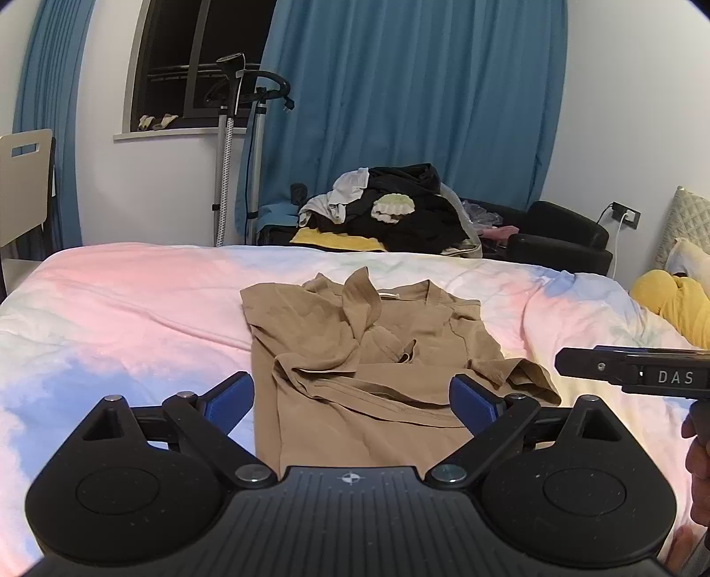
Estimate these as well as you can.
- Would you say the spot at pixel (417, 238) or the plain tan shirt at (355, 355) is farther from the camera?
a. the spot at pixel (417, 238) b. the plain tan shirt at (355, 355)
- a
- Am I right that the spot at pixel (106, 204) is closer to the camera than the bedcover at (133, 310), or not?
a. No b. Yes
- a
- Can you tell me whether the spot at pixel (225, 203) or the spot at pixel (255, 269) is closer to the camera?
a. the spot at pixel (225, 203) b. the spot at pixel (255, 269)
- b
